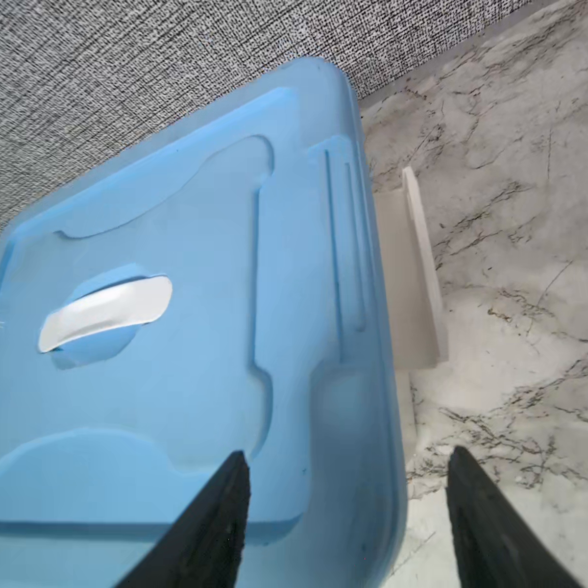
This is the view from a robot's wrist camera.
**Question:** In the wrist view, how should the gripper be shifted to sit in line with the white handle at <131, 303> (cm)?
**Answer:** left 10.9cm; up 0.0cm

**Question:** How far across, left or right, is the blue lid from the jaws (cm)?
**Answer:** left 12.2cm

**Question:** What's the approach distance from the fingertips to the white handle at <131, 303> (cm)?
**Answer:** 9.0cm

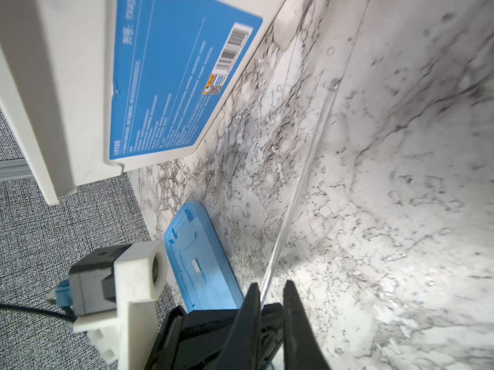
**Question:** How far across, left or right, is the blue lid from the jaws (cm)?
**Answer:** left 10.6cm

**Question:** What's the approach distance from the fingertips to the blue lid (cm)?
**Answer:** 19.7cm

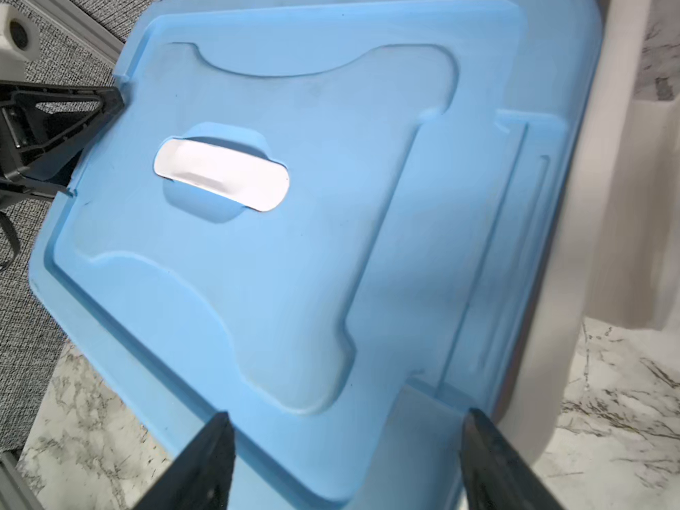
**Question:** How far across, left or right, is the blue lid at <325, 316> from the jaws (cm)?
**Answer:** left 0.4cm

**Question:** What's the approach distance from the fingertips to the blue lid (cm)?
**Answer:** 4.6cm

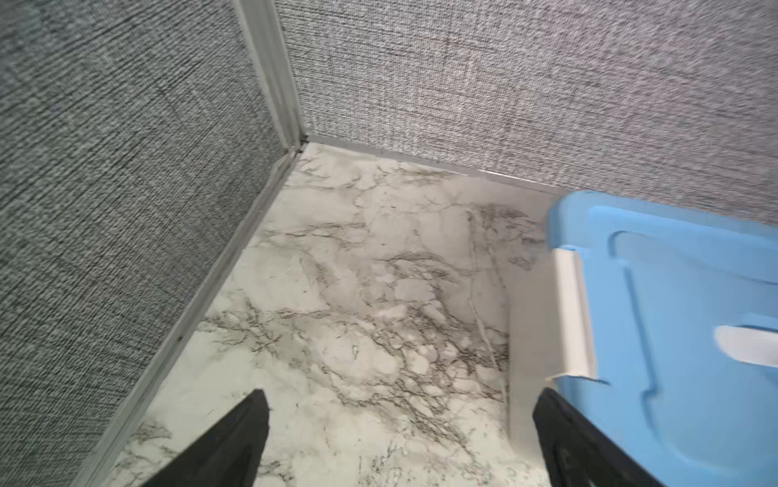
**Question:** How far across, left or right, is the blue lid from the jaws (cm)?
**Answer:** right 23.7cm

**Question:** What's the approach distance from the fingertips to the blue lid (cm)?
**Answer:** 13.1cm

